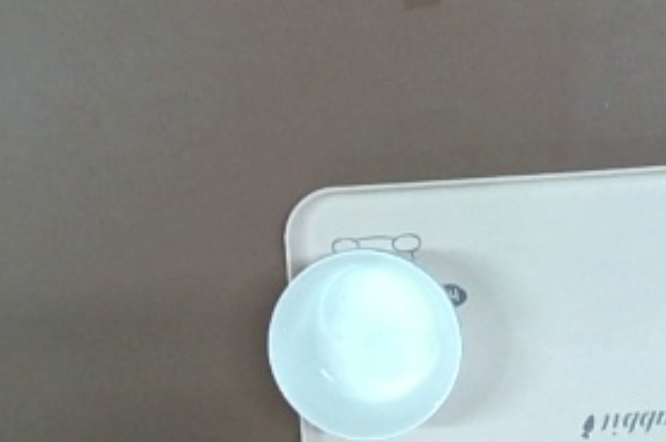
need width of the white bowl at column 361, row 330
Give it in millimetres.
118
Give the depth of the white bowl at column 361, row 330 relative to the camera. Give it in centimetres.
61.4
